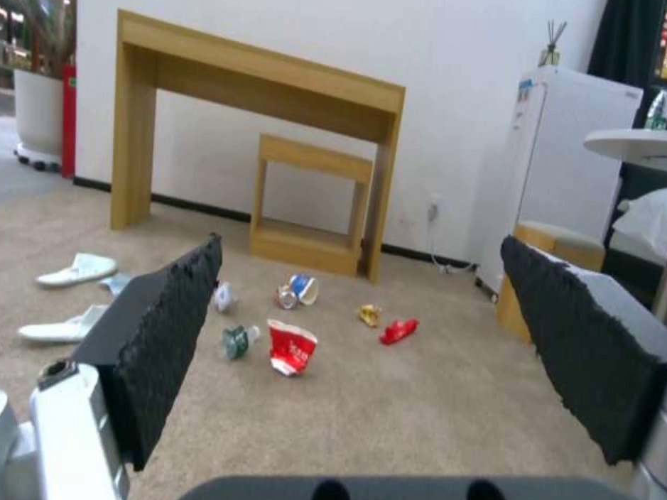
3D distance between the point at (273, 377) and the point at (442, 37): 2.00m.
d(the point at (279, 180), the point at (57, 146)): 1.53m.
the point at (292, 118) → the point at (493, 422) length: 1.53m.
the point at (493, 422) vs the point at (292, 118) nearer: The point at (493, 422).
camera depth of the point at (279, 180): 2.26m.
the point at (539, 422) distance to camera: 1.03m.
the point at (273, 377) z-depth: 0.95m.
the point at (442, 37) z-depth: 2.20m.
